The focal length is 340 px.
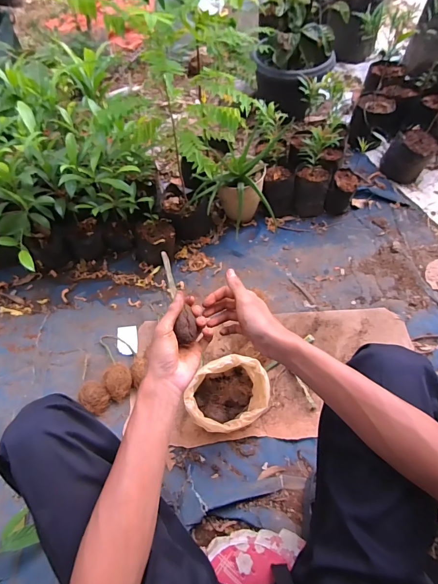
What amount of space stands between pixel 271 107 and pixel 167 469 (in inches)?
46.46

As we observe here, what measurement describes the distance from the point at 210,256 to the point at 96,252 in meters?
0.397

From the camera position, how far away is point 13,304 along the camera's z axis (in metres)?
1.104

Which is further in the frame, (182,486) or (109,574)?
(182,486)

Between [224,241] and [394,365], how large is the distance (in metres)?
0.849

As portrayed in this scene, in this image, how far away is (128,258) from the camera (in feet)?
4.014

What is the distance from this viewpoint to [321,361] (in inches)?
16.95

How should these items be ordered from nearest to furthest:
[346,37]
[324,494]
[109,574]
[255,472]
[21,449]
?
1. [109,574]
2. [21,449]
3. [324,494]
4. [255,472]
5. [346,37]

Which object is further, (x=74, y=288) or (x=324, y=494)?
(x=74, y=288)

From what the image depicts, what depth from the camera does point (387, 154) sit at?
4.680 feet

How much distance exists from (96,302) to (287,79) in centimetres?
115.4

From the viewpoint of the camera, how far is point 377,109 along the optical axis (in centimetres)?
140.3

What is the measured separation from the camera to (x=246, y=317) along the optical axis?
1.510 ft

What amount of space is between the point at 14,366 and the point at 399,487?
3.228 ft

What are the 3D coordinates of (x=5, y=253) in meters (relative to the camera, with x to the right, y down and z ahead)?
(-0.759, -0.136, 1.179)

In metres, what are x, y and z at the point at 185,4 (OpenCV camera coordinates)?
(-0.086, -0.715, 0.905)

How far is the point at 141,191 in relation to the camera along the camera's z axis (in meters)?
1.242

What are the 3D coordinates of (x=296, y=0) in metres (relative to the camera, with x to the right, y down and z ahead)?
(0.277, -1.049, 1.333)

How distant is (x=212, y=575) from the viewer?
0.485 m

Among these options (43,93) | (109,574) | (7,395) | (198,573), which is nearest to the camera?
(109,574)

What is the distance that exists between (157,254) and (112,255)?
7.93 inches

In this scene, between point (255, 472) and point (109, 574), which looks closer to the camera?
point (109, 574)

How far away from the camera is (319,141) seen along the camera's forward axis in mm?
1166
